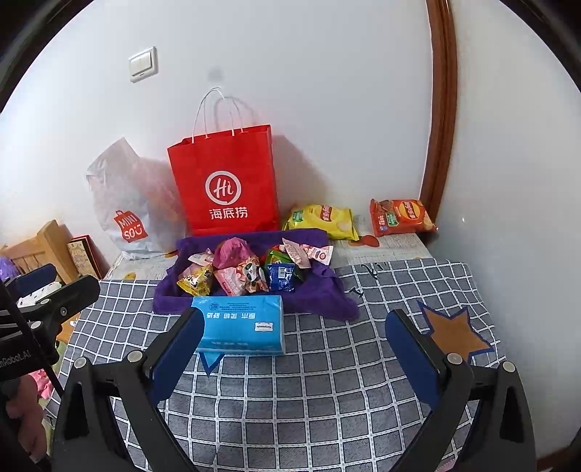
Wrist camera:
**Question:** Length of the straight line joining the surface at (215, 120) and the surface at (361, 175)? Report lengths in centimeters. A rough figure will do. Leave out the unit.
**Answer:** 42

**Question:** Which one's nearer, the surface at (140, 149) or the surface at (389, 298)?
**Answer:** surface at (389, 298)

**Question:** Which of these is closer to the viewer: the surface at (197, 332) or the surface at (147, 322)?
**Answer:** surface at (197, 332)

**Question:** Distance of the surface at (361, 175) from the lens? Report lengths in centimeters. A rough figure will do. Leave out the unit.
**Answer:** 59

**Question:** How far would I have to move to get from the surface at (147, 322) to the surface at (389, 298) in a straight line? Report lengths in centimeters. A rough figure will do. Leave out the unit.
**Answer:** 48

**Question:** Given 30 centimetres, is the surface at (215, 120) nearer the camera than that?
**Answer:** Nope.

